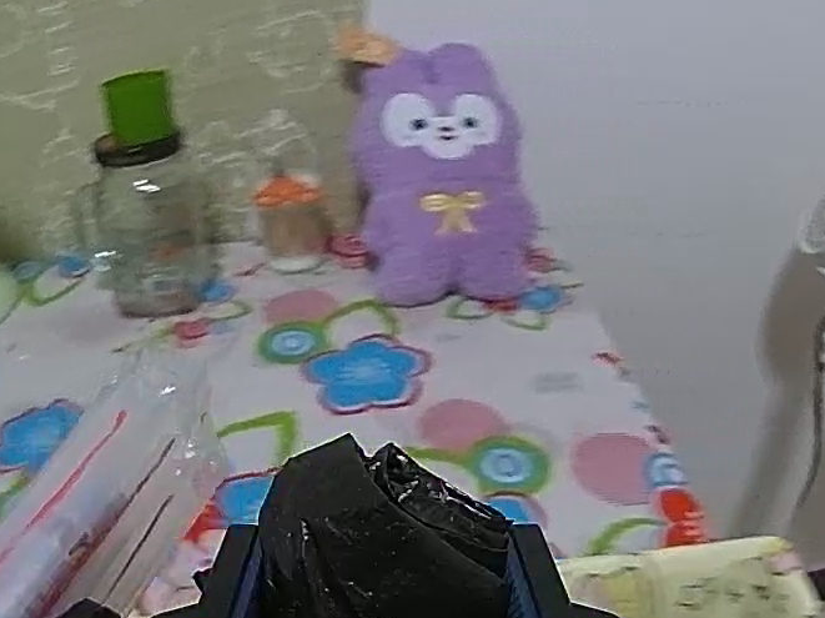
If a banner gradually covered the image from the top down, which of the purple plush toy or the crumpled black plastic bag roll would be hidden first? -> the purple plush toy
Suppose the crumpled black plastic bag roll were placed in the purple plush toy's spot. Would it appear smaller in the camera image than it does now? -> yes
